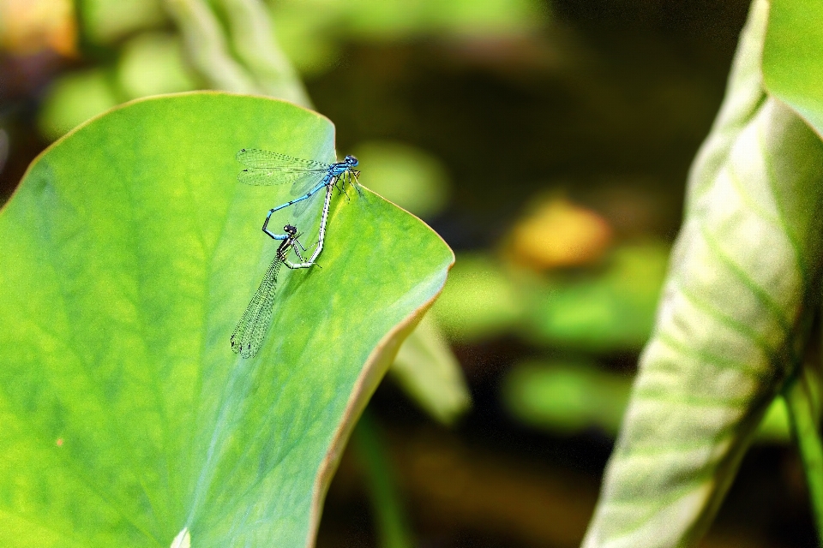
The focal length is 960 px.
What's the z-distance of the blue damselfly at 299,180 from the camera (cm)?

18.4 cm

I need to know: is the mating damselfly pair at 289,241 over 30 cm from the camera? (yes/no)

No

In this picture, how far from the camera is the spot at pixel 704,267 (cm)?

18.3 cm

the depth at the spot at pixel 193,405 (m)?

0.177 m

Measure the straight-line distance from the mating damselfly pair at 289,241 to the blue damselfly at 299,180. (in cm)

1.3 cm

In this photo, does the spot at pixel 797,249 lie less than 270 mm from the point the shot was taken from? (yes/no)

Yes

